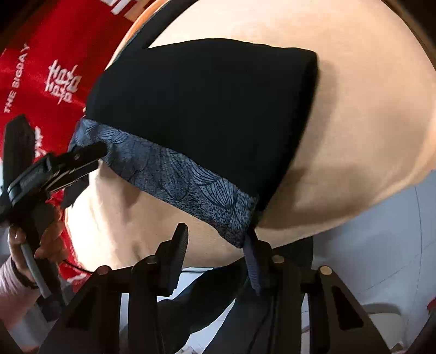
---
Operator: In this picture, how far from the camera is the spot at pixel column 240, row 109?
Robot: The depth is 10.3 centimetres.
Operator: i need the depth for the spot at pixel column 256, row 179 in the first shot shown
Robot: The camera is 10.4 centimetres from the spot at pixel column 256, row 179 in the first shot shown.
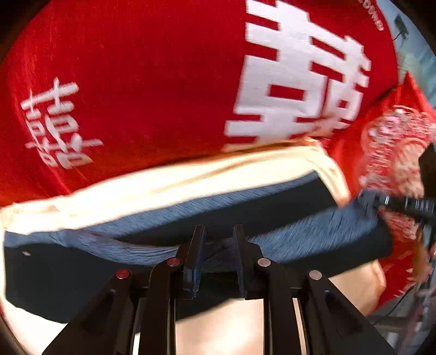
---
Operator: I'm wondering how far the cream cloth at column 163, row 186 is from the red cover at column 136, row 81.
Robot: Around 16.2 centimetres.
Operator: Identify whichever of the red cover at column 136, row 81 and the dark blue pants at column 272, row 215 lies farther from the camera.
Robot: The dark blue pants lies farther out.
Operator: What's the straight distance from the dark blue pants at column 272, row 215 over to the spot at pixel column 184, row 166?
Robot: Best guess: 16.0 centimetres.
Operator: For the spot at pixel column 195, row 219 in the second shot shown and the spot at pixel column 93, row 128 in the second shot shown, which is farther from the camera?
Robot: The spot at pixel column 195, row 219 in the second shot shown is the farther one.
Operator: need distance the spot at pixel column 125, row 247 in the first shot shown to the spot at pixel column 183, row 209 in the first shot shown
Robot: My estimate is 16.8 centimetres.
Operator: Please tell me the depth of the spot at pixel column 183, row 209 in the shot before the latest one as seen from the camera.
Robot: The depth is 13.5 centimetres.
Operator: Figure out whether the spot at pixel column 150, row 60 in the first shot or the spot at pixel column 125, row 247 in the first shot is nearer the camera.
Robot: The spot at pixel column 150, row 60 in the first shot is closer to the camera.
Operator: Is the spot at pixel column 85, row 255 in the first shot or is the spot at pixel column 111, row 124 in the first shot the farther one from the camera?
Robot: The spot at pixel column 85, row 255 in the first shot is the more distant one.
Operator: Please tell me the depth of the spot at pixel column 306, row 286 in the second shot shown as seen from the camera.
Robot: It's about 6.0 centimetres away.
